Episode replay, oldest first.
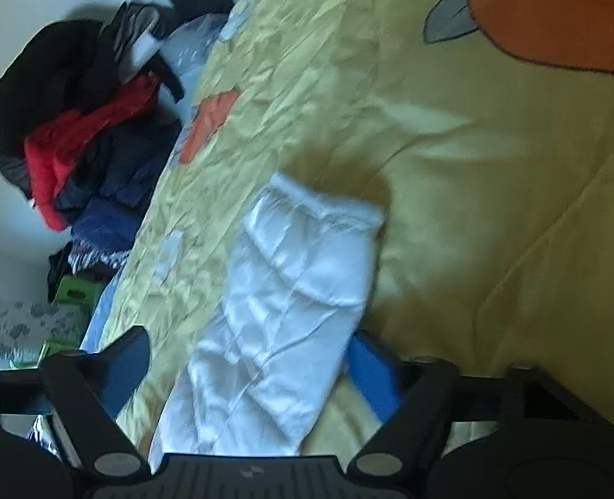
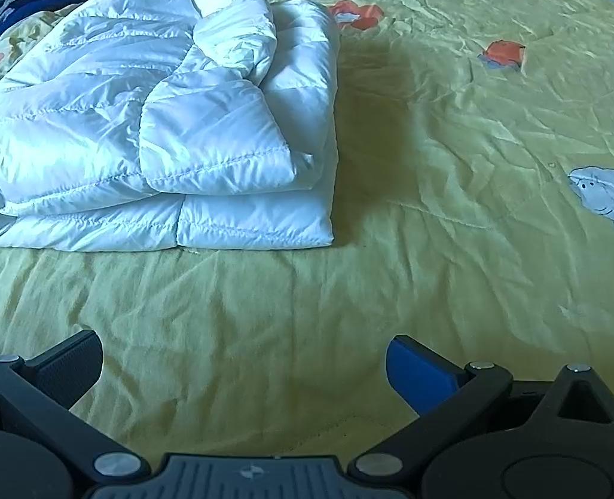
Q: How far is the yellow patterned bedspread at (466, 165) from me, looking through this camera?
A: Approximately 286 mm
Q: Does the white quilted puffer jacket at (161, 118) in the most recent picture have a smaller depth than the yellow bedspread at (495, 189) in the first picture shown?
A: No
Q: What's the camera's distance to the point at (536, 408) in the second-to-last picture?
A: Approximately 80 mm
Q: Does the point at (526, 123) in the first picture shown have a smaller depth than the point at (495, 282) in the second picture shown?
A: Yes
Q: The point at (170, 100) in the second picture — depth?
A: Approximately 212 mm
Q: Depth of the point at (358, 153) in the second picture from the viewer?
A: Approximately 301 mm
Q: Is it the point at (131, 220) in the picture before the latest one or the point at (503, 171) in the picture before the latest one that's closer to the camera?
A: The point at (503, 171) in the picture before the latest one
